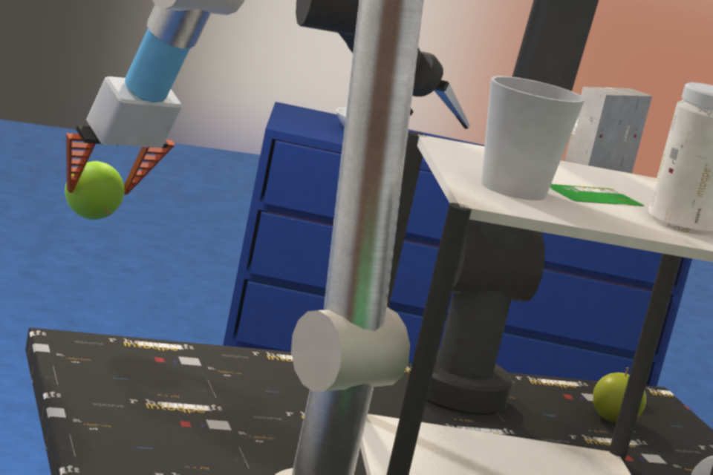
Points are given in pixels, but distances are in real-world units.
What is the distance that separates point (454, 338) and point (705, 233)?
427mm

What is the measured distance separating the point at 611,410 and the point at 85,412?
62.5cm

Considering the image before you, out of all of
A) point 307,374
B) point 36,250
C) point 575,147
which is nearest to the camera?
point 307,374

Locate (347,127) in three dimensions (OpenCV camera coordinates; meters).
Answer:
(-0.008, -0.095, 1.347)

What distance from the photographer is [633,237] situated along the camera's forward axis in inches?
53.91

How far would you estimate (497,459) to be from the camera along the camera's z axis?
64.78 inches

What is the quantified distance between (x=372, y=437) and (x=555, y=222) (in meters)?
0.382

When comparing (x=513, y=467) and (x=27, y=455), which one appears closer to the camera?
(x=513, y=467)

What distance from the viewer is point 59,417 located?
1.541 m

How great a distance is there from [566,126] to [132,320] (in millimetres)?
2896

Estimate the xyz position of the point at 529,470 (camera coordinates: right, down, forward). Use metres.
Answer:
(0.180, 0.243, 1.633)

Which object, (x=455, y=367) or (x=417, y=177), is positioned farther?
(x=455, y=367)

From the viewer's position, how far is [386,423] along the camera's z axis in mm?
1676

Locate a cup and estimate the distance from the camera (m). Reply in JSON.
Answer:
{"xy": [526, 135], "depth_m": 1.397}

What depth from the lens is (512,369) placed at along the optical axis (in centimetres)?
326.5

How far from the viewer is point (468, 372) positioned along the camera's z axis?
178.8 cm

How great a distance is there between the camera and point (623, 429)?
1.716 metres

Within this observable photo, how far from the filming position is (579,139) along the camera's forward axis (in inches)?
127.56
